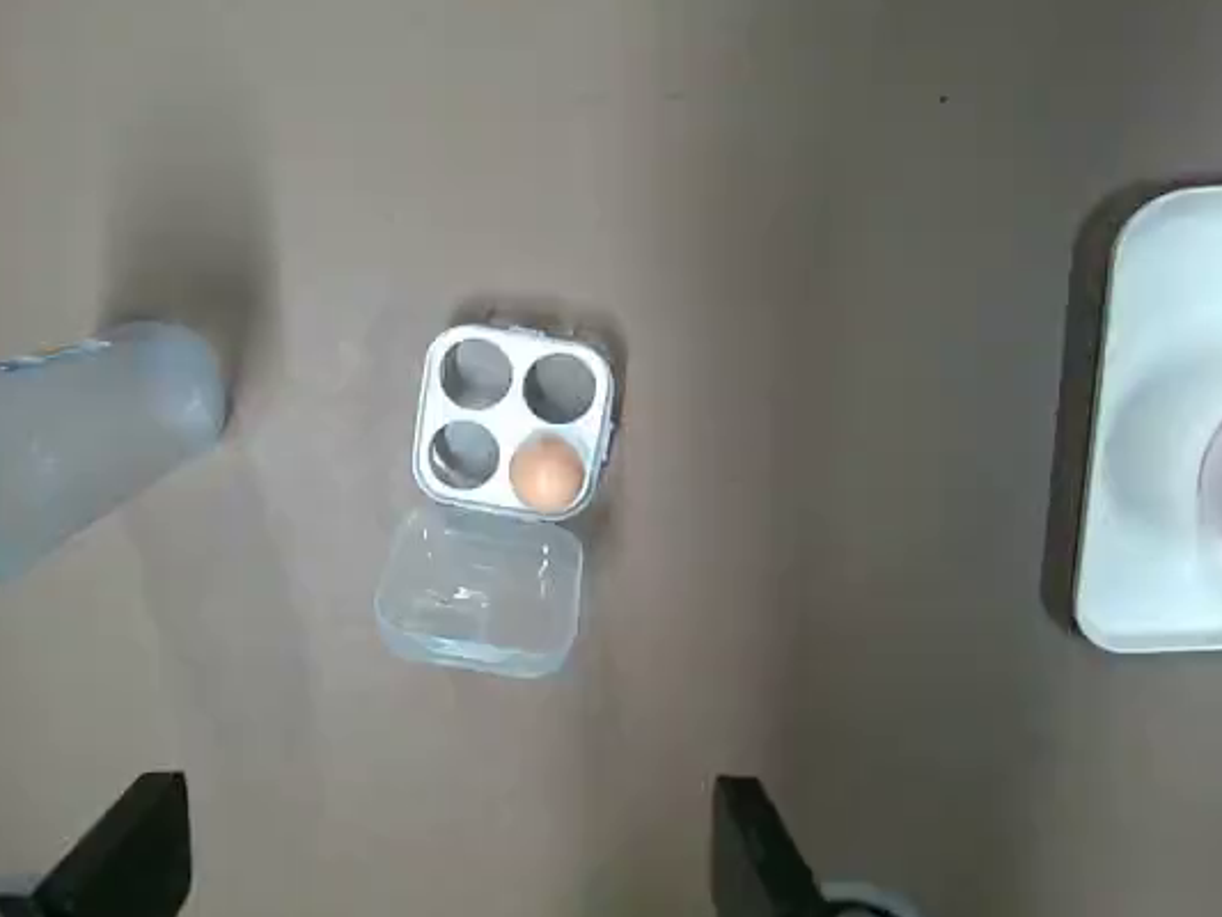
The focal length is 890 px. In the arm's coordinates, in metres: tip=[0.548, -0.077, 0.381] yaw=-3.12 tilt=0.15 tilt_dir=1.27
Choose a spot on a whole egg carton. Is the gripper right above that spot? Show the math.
Whole egg carton: at (519, 413)
Going straight down, the gripper lands at: (529, 424)
Gap right in the picture ≈ -0.006 m
Gap up in the picture ≈ 0.006 m
Picture right, in the arm's axes = (cos(yaw), sin(yaw)) = (cos(-3.12), sin(-3.12)) = (-1.000, -0.022)
Picture up, in the arm's axes = (-sin(yaw), cos(yaw)) = (0.022, -1.000)
Move = gap right × picture right + gap up × picture up = -0.006 × (-1.000, -0.022) + 0.006 × (0.022, -1.000) = (0.006, -0.006) m
Goal = tip + move = (0.548, -0.077) + (0.006, -0.006) = (0.554, -0.083) m
Length of the move = √(0.006² + (-0.006)²) = 0.008 m
Lined up (within 0.02 m)? 0.008 < 0.02, so yes
